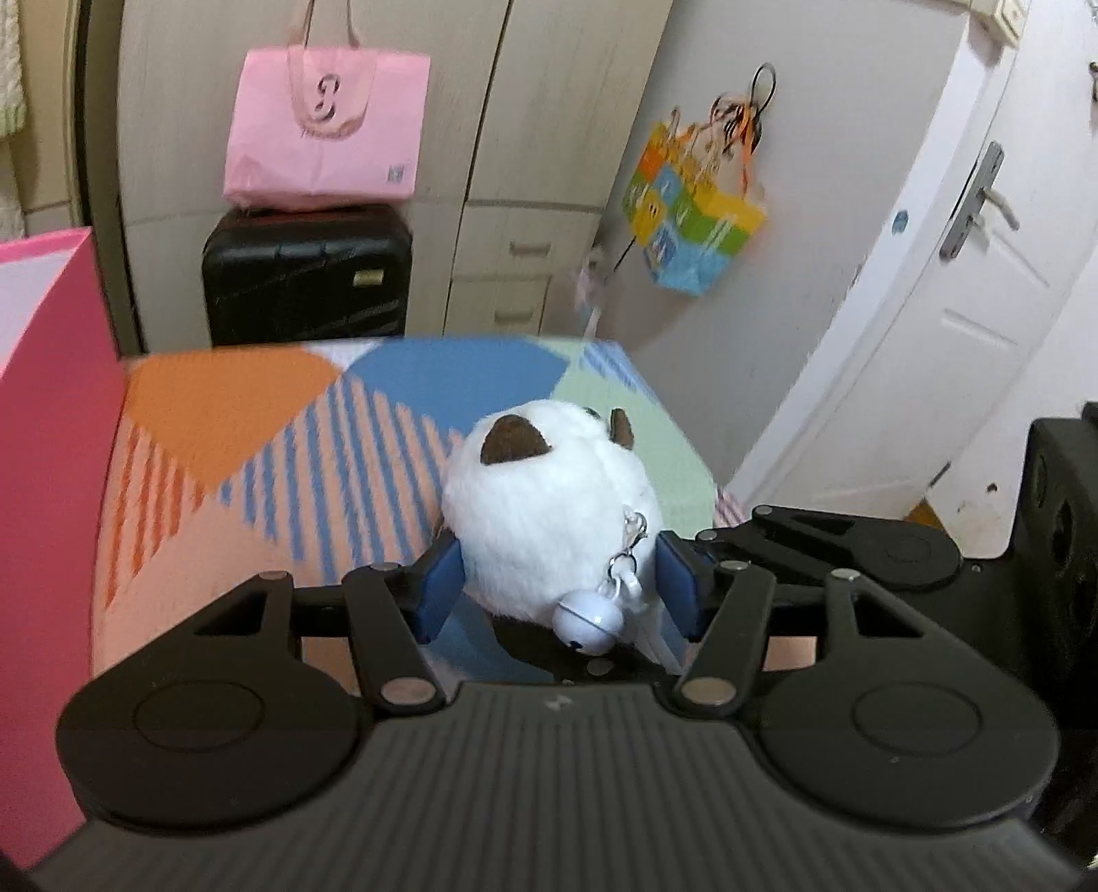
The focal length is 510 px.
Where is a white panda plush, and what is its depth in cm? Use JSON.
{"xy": [547, 490], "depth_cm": 14.0}
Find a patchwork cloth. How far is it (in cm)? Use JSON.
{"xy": [302, 460], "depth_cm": 24.4}
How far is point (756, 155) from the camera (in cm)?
71.1
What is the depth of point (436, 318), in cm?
114.6
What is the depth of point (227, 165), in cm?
57.9
